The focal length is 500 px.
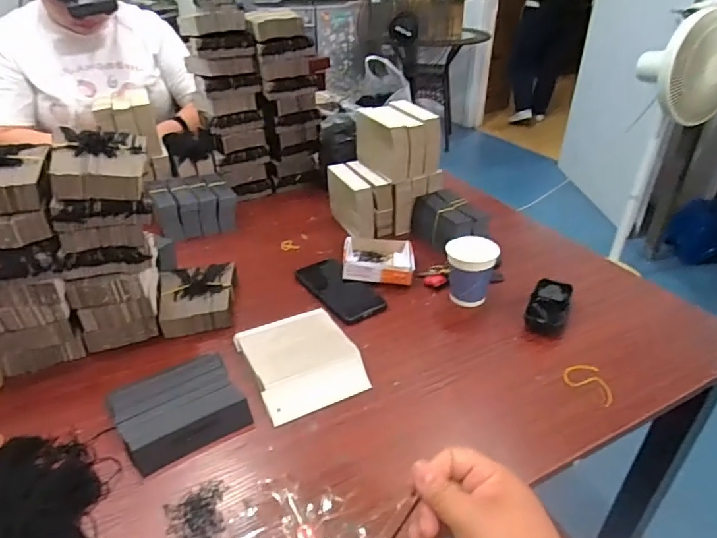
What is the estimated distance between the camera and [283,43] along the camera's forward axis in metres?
0.947

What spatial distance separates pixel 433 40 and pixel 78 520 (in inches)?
105.12

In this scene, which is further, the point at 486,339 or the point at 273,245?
the point at 273,245

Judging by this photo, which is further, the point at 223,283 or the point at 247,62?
the point at 247,62

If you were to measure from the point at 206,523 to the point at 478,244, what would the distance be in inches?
19.64

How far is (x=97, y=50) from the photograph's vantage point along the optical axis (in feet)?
4.081

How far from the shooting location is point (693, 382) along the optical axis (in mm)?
643

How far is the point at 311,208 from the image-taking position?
105.5 cm

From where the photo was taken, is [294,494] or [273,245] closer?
[294,494]

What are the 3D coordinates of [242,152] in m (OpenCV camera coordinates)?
(-0.239, -0.240, 1.039)

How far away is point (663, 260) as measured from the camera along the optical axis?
2.438 meters

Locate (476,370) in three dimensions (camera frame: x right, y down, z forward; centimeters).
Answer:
(15.3, 13.2, 65.6)

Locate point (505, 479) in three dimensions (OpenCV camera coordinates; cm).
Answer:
(10.1, 14.4, 34.5)

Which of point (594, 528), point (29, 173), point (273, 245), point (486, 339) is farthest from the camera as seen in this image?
point (594, 528)

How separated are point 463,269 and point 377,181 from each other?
0.253 meters

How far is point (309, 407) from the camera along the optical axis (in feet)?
1.945

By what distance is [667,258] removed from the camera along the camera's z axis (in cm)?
242.3

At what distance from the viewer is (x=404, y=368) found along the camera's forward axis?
66.1cm

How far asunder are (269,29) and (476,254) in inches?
22.45

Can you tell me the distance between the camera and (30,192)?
1.840 ft

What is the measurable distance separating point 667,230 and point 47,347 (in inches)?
101.35

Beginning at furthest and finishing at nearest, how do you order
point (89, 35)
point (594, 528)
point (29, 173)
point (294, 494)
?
point (89, 35) → point (594, 528) → point (29, 173) → point (294, 494)

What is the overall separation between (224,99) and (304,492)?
0.761 metres
